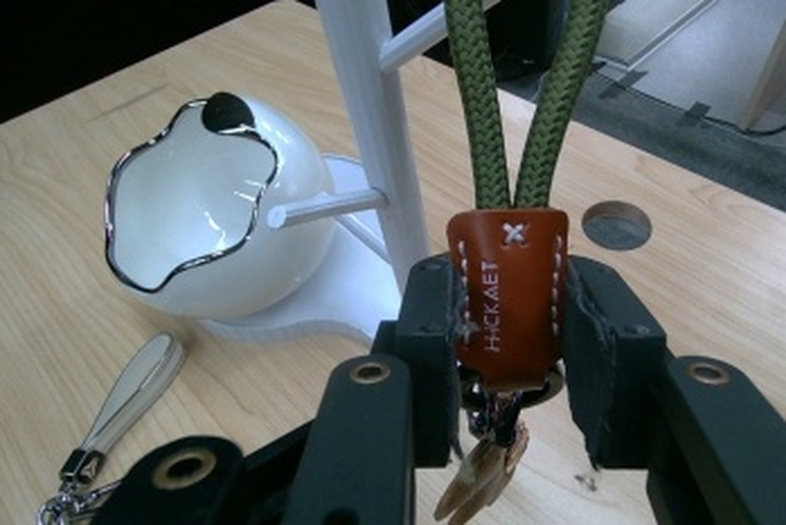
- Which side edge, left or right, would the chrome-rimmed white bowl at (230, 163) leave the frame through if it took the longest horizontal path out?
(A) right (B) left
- A
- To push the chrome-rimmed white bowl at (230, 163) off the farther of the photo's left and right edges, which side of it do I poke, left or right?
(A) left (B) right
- A
